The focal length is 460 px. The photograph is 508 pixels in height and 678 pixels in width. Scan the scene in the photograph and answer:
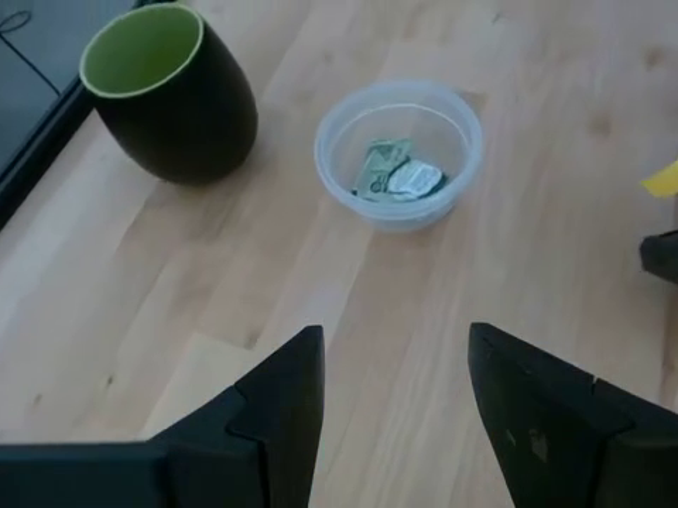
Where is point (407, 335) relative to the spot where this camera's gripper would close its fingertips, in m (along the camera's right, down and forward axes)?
(0.030, 0.031, 0.176)

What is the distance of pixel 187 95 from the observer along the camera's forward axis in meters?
0.286

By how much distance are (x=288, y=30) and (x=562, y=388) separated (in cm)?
45.8

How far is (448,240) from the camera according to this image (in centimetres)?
31.0

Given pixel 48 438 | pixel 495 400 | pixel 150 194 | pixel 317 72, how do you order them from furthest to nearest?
1. pixel 317 72
2. pixel 150 194
3. pixel 48 438
4. pixel 495 400

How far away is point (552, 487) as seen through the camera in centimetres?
7.0

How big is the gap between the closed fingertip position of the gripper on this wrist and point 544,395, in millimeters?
43

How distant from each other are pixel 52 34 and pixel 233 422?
2601 mm

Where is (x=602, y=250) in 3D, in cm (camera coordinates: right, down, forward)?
(16.9, -0.2, 28.7)

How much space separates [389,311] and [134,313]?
0.180 metres

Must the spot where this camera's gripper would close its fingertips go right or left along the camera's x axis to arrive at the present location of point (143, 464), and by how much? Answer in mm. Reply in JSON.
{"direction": "left", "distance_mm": 28}

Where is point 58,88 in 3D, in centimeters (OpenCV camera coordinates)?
(-115.1, -68.2, 190.1)

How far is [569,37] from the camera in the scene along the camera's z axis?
388mm

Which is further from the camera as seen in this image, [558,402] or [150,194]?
[150,194]

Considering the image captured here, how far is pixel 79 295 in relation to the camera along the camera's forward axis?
34.2cm

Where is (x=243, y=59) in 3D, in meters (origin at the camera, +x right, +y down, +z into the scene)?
(-0.091, -0.185, 0.439)

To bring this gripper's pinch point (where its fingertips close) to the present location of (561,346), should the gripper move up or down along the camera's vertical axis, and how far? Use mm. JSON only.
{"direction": "down", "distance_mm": 35}

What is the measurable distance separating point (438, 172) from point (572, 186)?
9.3 centimetres

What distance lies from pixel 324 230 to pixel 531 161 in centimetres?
16.1

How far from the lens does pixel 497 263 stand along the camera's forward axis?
0.296 m

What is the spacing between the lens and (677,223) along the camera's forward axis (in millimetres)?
288

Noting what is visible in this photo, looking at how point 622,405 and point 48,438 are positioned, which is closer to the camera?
point 622,405

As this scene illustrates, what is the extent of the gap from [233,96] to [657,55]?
335mm

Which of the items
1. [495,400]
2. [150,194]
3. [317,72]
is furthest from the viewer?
[317,72]

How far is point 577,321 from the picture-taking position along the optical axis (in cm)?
27.0

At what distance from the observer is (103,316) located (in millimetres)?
330

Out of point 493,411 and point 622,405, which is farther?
point 493,411
